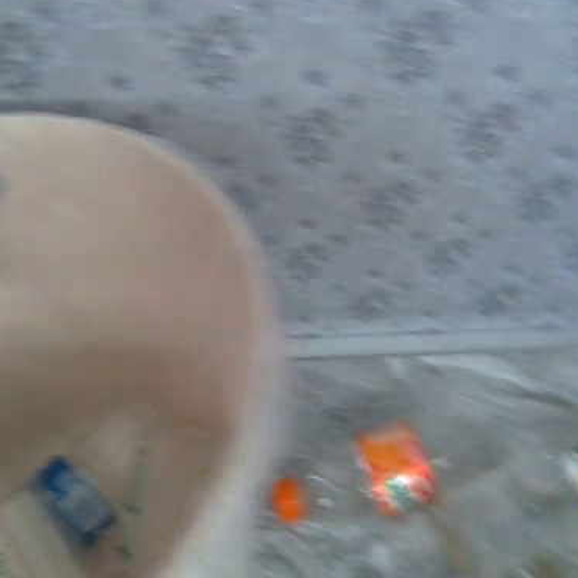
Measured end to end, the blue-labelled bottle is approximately 6.2 cm.
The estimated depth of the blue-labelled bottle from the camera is 41.6 cm.
